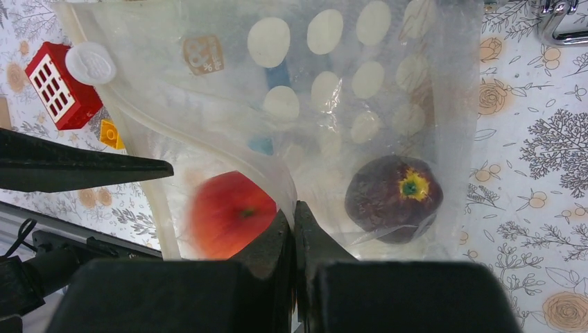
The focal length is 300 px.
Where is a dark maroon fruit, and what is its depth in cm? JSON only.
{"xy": [395, 198], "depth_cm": 28.3}
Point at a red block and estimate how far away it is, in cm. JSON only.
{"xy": [59, 94], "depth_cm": 39.1}
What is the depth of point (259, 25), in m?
0.289
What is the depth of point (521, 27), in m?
0.235
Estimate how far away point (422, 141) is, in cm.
27.8
